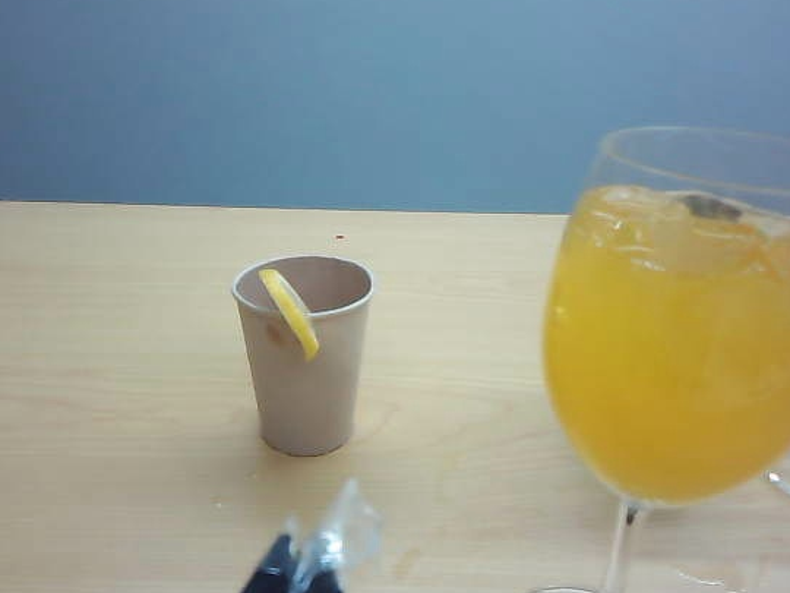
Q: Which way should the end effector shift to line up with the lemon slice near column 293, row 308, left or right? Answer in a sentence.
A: Relative to the end effector, the lemon slice near column 293, row 308 falls on the left.
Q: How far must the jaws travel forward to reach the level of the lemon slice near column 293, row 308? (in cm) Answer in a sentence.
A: In the pointing direction, the distance still to close between the jaws and the lemon slice near column 293, row 308 is 18.5 centimeters.
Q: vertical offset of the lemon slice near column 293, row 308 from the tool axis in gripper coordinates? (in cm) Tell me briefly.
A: Shift 6.5 centimeters down.
